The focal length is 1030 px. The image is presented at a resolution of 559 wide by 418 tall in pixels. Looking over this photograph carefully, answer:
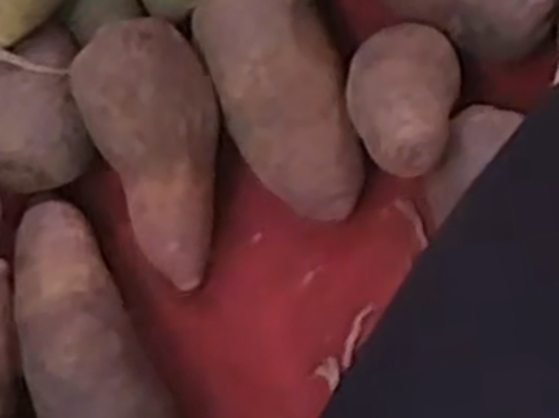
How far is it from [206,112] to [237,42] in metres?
0.048

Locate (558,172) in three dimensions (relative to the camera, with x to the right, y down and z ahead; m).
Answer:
(0.103, -0.013, 0.375)

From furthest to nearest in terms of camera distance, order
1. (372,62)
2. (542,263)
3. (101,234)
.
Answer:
(101,234) → (372,62) → (542,263)

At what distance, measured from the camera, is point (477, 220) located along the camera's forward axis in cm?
38.7

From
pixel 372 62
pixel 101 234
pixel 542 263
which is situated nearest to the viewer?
pixel 542 263

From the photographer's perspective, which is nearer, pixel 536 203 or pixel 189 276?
pixel 536 203

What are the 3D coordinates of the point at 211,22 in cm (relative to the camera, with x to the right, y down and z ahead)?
(-4.3, -11.9, 65.6)

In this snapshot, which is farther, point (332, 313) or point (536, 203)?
point (332, 313)

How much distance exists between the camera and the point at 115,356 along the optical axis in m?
0.613

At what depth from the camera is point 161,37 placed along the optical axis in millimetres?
632

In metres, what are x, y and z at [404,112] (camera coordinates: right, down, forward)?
(0.070, -0.054, 0.572)

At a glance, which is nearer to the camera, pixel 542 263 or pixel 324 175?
pixel 542 263

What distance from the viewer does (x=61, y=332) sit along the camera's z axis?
2.019ft

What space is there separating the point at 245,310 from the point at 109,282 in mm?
94

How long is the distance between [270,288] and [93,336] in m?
0.126

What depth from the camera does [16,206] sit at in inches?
27.08

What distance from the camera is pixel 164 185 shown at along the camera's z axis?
648mm

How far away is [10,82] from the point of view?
2.162 feet

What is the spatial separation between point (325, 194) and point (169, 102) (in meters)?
0.114

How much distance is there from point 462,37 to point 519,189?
30.9 cm

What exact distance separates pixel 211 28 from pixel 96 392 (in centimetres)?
23.3

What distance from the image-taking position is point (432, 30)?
64.7 cm

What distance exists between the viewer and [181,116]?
0.630 meters
